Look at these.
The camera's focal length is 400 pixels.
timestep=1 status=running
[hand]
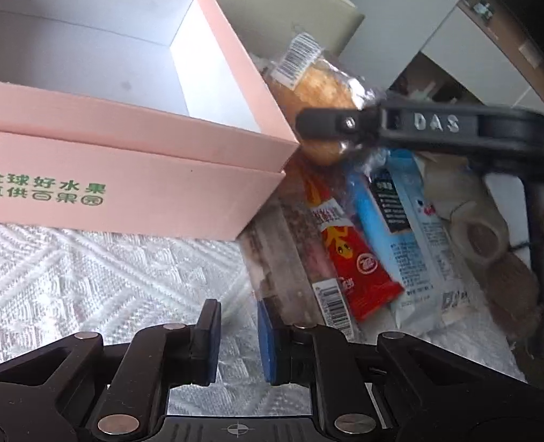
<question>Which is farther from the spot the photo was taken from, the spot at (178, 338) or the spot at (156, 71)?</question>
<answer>spot at (156, 71)</answer>
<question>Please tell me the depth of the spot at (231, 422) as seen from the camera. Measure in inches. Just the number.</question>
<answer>2.5</answer>
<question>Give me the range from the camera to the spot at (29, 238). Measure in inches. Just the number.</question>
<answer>5.6</answer>
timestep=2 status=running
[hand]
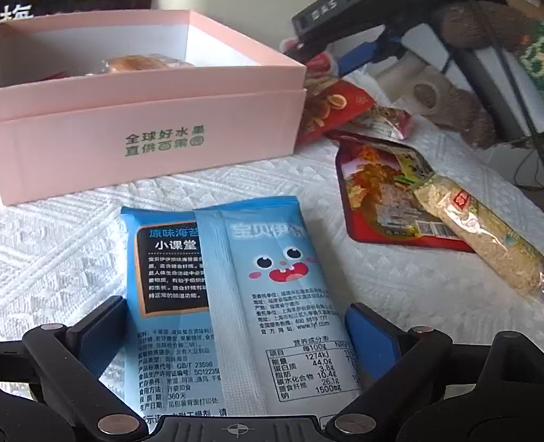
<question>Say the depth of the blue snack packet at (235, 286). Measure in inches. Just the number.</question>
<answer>5.7</answer>
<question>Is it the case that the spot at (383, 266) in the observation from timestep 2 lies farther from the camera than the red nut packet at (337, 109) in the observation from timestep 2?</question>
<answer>no</answer>
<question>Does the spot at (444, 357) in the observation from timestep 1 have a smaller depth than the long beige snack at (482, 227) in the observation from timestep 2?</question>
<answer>yes</answer>
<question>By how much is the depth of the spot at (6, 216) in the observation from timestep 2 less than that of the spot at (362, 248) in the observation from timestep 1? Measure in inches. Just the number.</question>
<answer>2.1</answer>
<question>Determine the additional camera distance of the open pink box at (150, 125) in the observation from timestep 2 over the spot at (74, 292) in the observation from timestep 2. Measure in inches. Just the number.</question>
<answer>2.1</answer>
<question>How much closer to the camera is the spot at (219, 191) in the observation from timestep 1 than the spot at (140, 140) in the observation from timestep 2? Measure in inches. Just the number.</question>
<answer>1.6</answer>
